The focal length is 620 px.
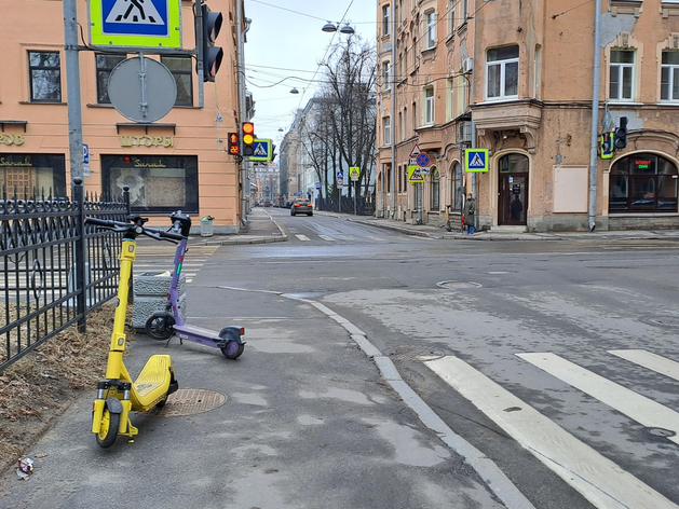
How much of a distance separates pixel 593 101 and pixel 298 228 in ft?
50.9

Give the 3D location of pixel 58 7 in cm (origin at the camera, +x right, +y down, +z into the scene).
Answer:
(-1011, -893, 2242)

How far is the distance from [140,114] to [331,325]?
3.36 metres

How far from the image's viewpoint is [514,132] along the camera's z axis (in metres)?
25.6

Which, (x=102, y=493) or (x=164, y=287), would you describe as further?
(x=164, y=287)

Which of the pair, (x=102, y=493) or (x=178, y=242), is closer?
(x=102, y=493)

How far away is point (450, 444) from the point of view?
3.97 m

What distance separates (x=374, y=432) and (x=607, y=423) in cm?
178

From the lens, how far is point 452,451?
3.87m

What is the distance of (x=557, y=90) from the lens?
83.9ft

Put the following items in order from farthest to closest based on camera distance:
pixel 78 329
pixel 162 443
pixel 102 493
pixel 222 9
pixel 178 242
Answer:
pixel 222 9, pixel 78 329, pixel 178 242, pixel 162 443, pixel 102 493

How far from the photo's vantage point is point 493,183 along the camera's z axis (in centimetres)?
2642

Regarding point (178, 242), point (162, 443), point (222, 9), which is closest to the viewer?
point (162, 443)

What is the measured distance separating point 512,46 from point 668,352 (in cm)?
2096

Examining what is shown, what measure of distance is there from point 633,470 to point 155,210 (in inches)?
894

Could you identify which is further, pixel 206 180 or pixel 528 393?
pixel 206 180

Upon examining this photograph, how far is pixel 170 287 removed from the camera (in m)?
6.46

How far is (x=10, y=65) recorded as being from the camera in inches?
885

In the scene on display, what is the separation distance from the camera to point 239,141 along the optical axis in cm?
2038

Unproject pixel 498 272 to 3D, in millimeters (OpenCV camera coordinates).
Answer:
(3349, 376, 13133)

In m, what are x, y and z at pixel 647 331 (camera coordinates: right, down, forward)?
(3.72, 0.93, 7.54)

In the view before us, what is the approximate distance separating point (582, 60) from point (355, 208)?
32501 mm

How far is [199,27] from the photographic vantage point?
7.30 metres
